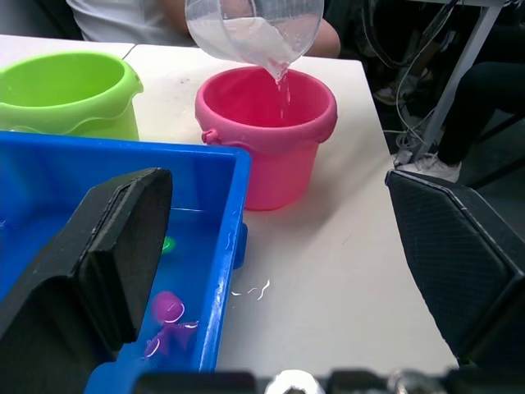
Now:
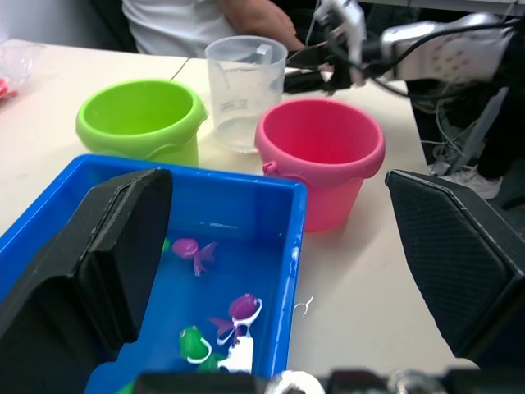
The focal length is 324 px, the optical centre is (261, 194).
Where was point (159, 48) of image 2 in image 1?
[106, 37]
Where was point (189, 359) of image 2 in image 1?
hidden
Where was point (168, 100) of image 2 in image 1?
[100, 75]
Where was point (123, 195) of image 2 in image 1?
on the gripper
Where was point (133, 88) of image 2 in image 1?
[57, 61]
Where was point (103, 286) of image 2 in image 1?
on the gripper
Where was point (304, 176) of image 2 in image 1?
[249, 143]
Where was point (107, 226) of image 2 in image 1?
on the gripper
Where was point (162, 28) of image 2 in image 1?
[110, 17]
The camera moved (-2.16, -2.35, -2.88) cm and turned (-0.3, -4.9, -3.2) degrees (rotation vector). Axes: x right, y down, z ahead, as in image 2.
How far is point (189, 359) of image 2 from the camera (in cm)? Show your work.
Same point in image 1: hidden, so can't triangulate
Depth ≈ 21.6 cm
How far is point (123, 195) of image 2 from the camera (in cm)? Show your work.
Same point in image 1: it moves with the camera, so can't triangulate
Depth ≈ 7.0 cm
